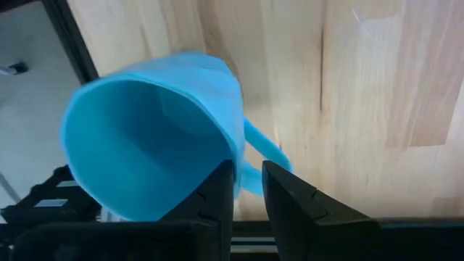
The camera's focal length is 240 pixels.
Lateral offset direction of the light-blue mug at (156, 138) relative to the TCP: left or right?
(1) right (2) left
2
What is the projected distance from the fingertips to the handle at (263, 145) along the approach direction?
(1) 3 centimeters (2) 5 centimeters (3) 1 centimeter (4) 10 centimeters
2
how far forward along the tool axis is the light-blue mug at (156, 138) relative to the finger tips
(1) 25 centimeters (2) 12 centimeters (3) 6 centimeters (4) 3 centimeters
3
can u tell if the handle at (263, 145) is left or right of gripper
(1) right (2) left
1
